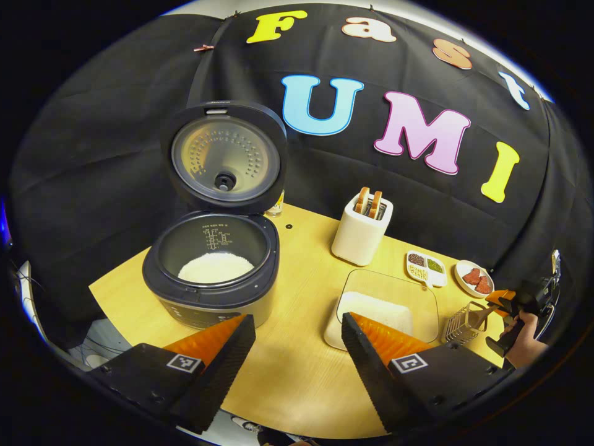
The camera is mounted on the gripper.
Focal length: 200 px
Say the depth of the rice cooker seen at 212,272. Say it as you would aloud.
=> thirty-eight centimetres
Which is more close to camera, pixel 270,121 or pixel 275,221?
=> pixel 270,121
How far is pixel 288,354 to the rice cooker seen at 212,272? Say it as you would aloud.
=> twenty-four centimetres
Can you tell me which is farther away, pixel 197,183 or pixel 288,354?
=> pixel 197,183
Which is nearer to us in this shot, pixel 440,340 or pixel 415,144?
=> pixel 440,340
What's the camera's distance to pixel 276,198? Say it as you would aloud.
=> thirty-nine centimetres
Please determine how far apart pixel 415,144 and pixel 440,340 are. Say it as you would aloud.
=> seventy-three centimetres
